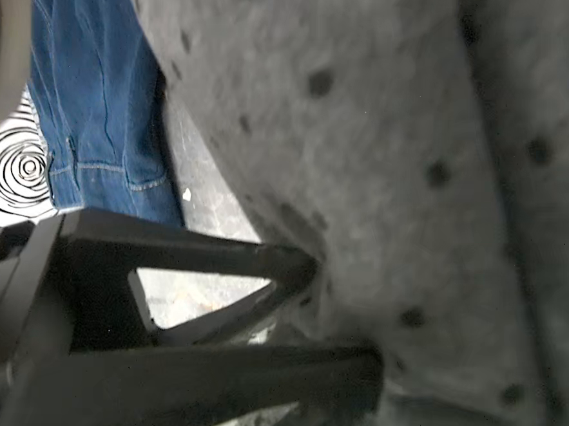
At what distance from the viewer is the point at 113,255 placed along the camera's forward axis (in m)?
0.12

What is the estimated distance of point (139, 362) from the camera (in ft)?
0.27

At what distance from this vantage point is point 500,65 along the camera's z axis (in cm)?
7.5

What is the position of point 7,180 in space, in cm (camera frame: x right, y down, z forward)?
(-45.2, -5.0, 65.7)

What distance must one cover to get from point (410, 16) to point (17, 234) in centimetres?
12.6

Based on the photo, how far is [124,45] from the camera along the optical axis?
0.789ft

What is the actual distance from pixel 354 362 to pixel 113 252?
7.3cm

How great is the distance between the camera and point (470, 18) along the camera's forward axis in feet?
0.25

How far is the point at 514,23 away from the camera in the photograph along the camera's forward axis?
0.07 m

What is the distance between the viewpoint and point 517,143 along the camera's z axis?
7.8cm

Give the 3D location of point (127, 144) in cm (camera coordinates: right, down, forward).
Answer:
(-9.7, -3.9, 25.5)

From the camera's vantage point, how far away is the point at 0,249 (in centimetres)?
12.3

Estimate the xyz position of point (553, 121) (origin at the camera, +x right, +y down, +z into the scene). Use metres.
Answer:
(0.041, -0.013, 0.072)

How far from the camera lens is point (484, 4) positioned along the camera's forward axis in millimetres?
73
